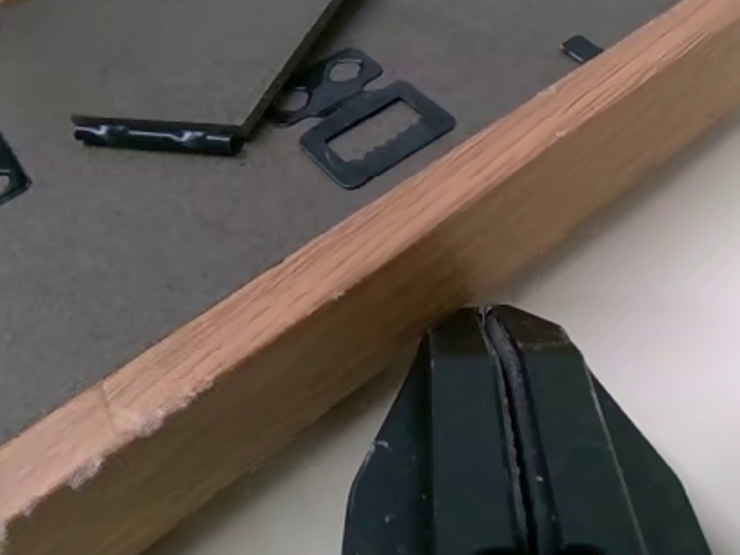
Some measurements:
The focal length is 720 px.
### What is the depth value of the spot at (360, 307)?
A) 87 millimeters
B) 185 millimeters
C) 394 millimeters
A

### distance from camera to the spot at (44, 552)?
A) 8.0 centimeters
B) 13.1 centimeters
A

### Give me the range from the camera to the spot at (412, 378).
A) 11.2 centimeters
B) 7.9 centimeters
B

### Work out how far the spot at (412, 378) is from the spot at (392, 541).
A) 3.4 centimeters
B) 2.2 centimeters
B

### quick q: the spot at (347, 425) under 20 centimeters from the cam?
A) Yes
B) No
A

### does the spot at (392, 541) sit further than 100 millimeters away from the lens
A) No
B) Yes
A

